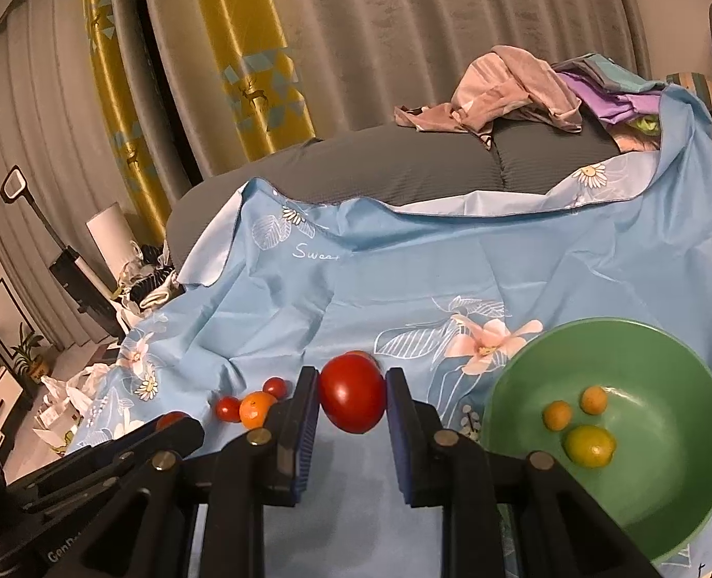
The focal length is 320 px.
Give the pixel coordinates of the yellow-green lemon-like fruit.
(589, 445)
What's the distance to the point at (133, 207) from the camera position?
107.9cm
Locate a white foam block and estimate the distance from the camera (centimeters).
not in view
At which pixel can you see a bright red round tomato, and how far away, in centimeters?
(352, 392), 10.5cm
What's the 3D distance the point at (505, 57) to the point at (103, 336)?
206.1cm
